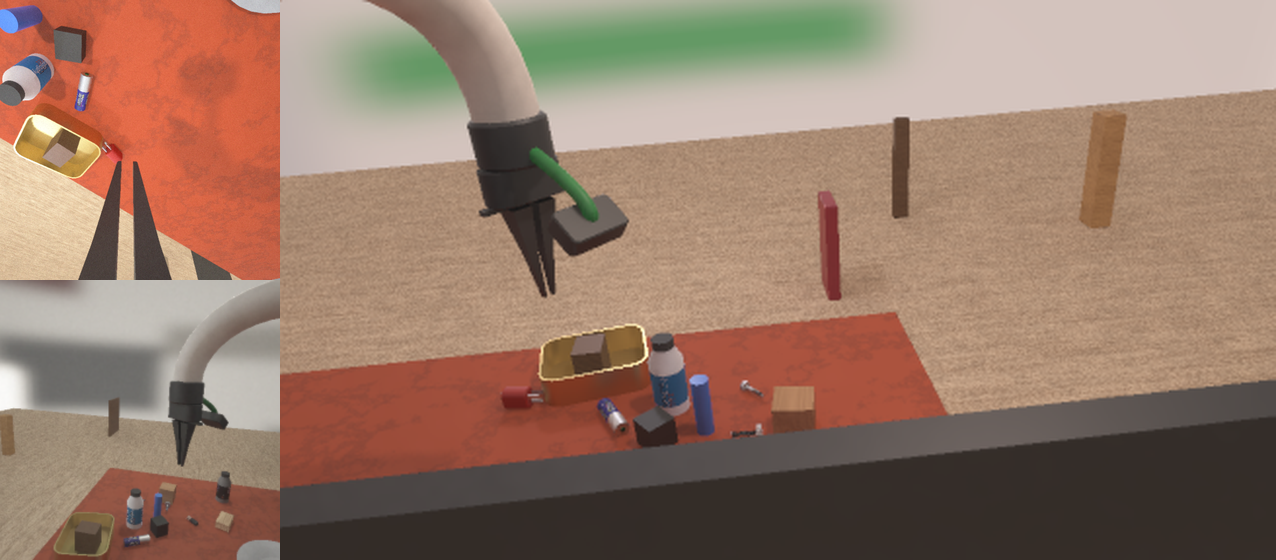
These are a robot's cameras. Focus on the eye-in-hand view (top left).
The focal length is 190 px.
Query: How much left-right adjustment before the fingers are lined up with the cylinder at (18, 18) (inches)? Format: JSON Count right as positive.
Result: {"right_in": -5.1}
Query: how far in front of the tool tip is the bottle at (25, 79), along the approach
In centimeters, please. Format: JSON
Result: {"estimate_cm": 15.8}
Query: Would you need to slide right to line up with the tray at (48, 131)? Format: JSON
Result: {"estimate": false}
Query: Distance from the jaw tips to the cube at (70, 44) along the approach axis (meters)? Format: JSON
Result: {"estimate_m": 0.207}
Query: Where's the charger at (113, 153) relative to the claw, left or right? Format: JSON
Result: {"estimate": "left"}
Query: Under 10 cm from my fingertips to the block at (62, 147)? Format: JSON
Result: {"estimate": false}
